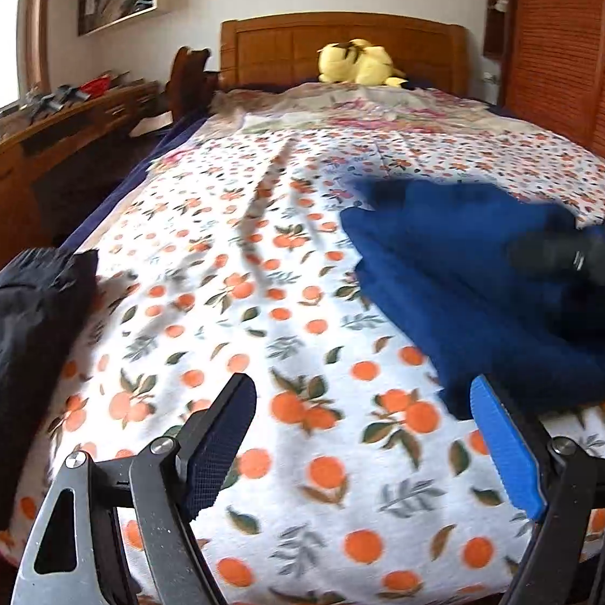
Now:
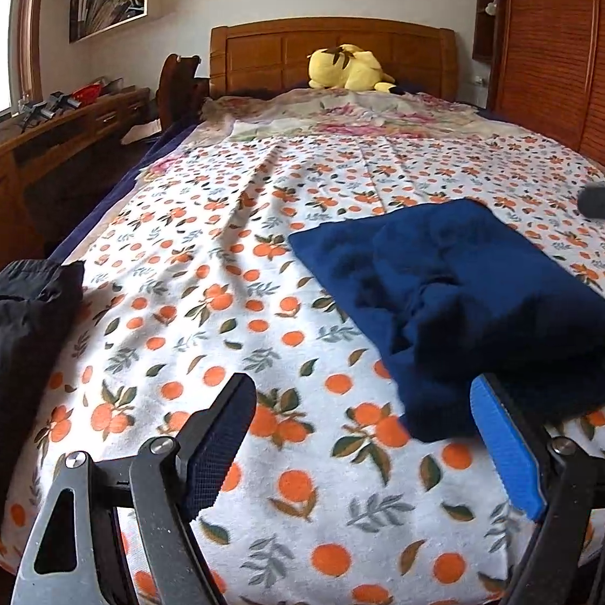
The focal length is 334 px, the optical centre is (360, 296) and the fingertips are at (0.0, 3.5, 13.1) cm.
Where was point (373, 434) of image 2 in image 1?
[403, 420]
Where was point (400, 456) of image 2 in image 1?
[430, 441]
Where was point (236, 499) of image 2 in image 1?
[266, 487]
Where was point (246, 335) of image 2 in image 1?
[269, 323]
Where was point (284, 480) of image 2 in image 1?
[316, 467]
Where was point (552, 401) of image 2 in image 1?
[570, 391]
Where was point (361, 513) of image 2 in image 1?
[392, 498]
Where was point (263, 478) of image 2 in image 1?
[293, 465]
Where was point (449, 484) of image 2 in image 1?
[477, 469]
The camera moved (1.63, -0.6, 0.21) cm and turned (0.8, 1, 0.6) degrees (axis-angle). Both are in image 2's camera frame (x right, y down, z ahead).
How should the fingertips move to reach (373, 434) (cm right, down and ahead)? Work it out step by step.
In image 1: (403, 420)
Lens distortion: small
With the camera's turn undone = (403, 420) rotated by (-0.8, -1, -0.6) degrees = (399, 425)
Shift in x = 399 − 373 = 26 px
Pixels from centre = 399 − 360 = 39 px
Depth = (focal length × move right − pixels from centre × move ahead) ÷ shift = (334 × 1.63 − 39 × 0.21) ÷ 26 = (544.42 − 8.19) ÷ 26 = 536.23 ÷ 26 = 20.6 cm
Right of the camera ≈ 0.9 cm
Down from the camera ≈ 9.0 cm
From the fingertips = (right, down, depth) − fingertips = (0.9, 9.0, 20.6) − (0.0, 3.5, 13.1) = (0.9, 5.5, 7.5) cm
Between the fingers? no
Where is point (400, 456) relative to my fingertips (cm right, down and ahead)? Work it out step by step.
In image 1: (430, 441)
Lens distortion: too large to triangulate
Depth ≈ 19.1 cm
Right of the camera ≈ 2.5 cm
Down from the camera ≈ 10.0 cm
From the fingertips = (right, down, depth) − fingertips = (2.5, 10.0, 19.1) − (0.0, 3.5, 13.1) = (2.5, 6.5, 6.0) cm
Between the fingers? no
